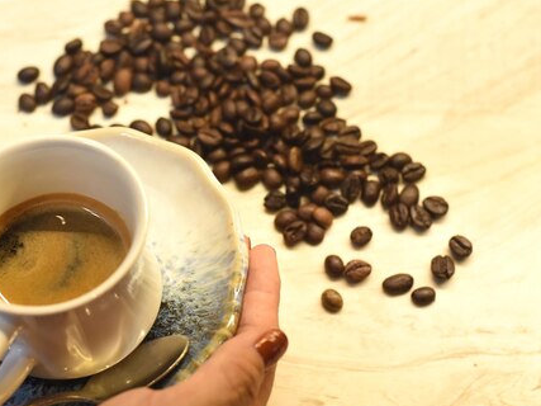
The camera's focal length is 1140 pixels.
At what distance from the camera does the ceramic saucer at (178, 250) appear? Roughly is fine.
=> 48cm.
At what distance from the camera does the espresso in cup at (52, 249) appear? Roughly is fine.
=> 45cm.
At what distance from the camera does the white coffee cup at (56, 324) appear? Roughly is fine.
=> 40cm.
